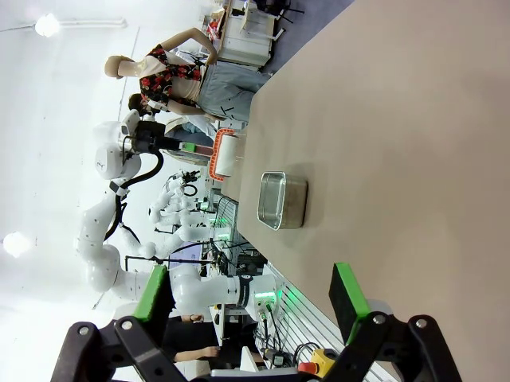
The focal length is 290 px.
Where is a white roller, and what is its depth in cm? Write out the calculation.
Position in the image: (225, 162)
Edges: (223, 175), (230, 135)
Size in pixels = sqrt((230 - 223)^2 + (175 - 135)^2) = 41 px
Actual size: about 10.2 cm
Distance from the camera = focal length * actual size / size in pixels = 290 * 10.2 / 41 = 72.1 cm
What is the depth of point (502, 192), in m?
0.20
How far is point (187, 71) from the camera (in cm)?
149.8
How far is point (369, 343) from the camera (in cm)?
8.2
